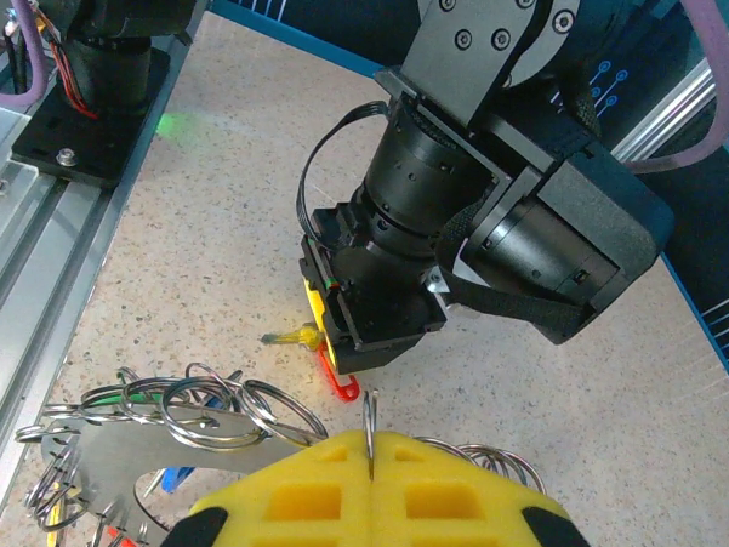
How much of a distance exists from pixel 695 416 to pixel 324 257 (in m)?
0.471

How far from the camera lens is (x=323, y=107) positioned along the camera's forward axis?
0.560m

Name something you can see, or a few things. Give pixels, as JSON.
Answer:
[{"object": "keyring", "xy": [112, 459]}]

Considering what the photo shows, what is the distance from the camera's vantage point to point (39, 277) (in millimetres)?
297

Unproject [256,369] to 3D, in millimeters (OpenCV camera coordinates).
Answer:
(-73, 65, 322)

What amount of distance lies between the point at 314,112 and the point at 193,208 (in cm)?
22.3

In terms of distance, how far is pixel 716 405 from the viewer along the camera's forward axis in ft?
1.750

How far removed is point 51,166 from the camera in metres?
0.340

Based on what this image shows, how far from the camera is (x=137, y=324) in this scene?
30.6cm

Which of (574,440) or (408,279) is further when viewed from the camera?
(574,440)

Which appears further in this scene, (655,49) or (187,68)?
(655,49)

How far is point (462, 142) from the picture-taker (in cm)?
18.1

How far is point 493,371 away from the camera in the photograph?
41.5cm

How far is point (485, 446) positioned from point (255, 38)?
53.6 centimetres

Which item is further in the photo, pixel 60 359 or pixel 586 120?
pixel 60 359

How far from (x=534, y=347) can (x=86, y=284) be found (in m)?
0.384

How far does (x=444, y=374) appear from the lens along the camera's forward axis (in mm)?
391

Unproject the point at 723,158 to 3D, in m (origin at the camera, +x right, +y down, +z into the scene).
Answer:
(0.540, -0.173, 0.708)
